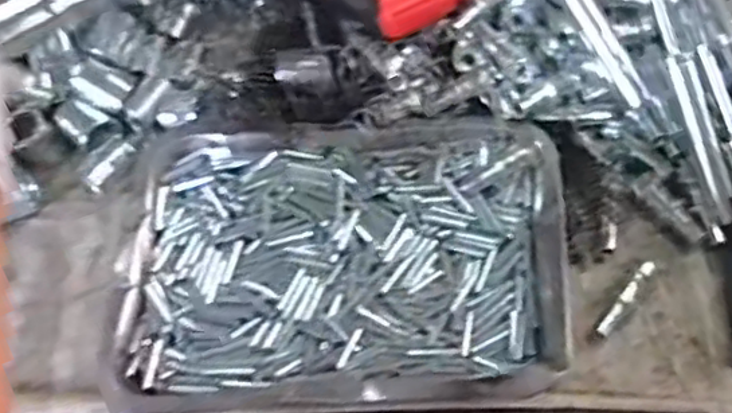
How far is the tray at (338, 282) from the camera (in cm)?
44.5
